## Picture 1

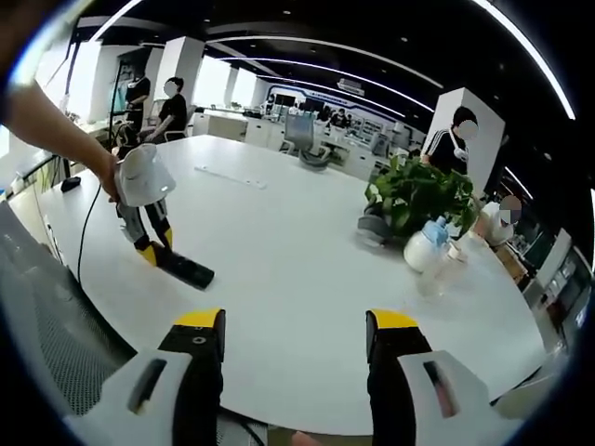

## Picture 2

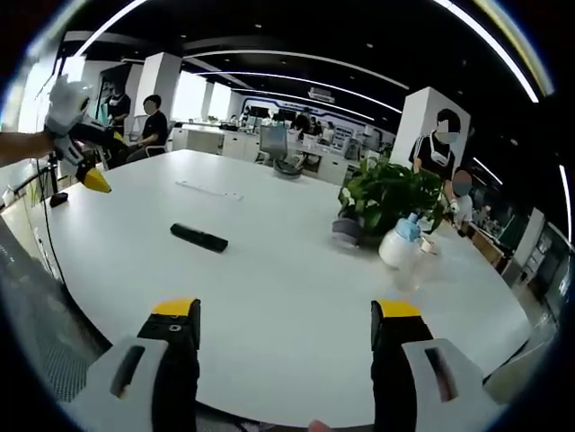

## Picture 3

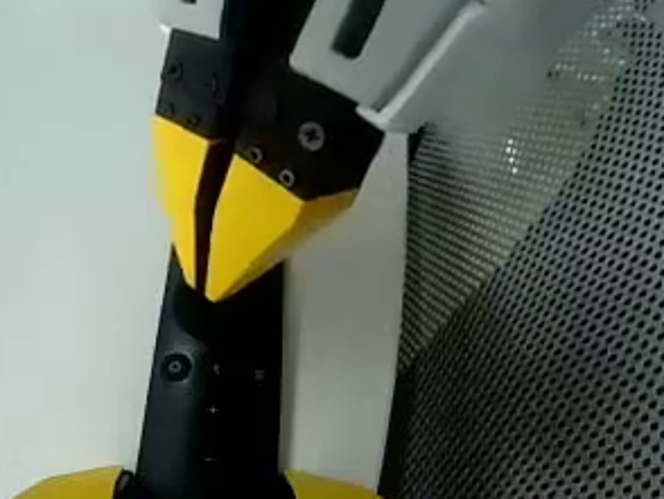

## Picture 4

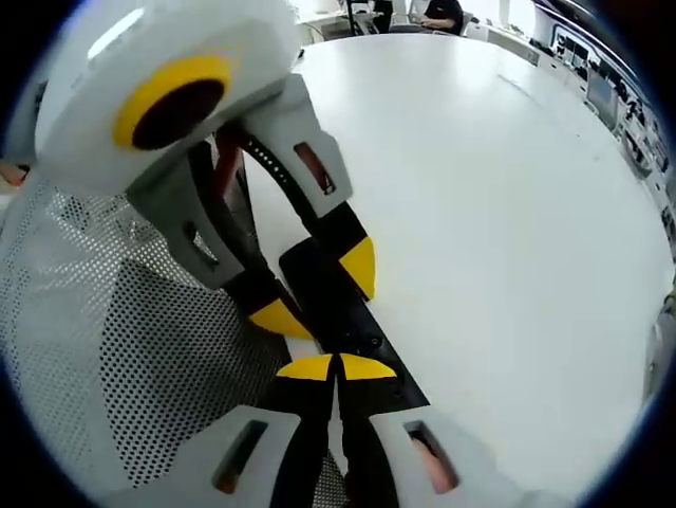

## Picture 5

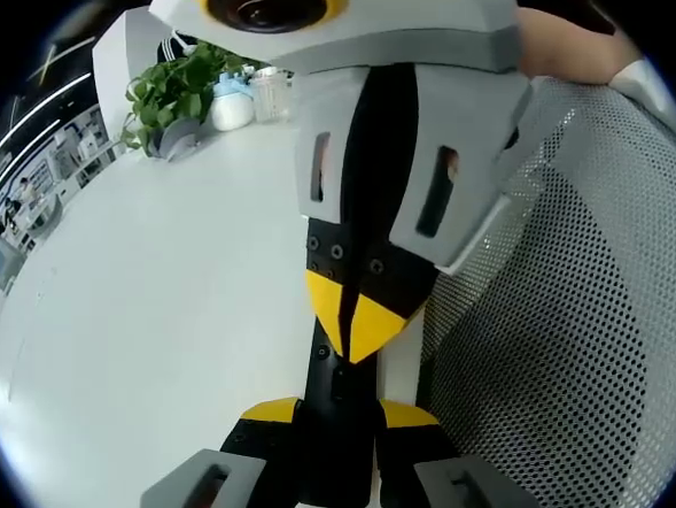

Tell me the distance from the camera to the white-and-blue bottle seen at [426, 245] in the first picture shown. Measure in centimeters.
42.2 cm
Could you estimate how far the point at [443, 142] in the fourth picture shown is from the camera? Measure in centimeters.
21.5 cm
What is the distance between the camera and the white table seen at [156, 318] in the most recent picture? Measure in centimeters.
17.5 cm
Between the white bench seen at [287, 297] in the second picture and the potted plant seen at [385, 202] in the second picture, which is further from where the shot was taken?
the potted plant
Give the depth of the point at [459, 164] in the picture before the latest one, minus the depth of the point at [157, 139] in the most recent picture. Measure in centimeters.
-26.0 cm
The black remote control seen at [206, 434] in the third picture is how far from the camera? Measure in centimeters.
12.5 cm
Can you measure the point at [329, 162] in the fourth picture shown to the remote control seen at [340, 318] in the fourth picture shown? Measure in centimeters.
10.1 cm
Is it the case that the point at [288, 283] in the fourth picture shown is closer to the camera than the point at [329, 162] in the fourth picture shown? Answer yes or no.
no
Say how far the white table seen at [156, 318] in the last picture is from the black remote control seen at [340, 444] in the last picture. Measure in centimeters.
19.6 cm
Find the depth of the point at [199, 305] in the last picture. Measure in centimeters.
18.6 cm
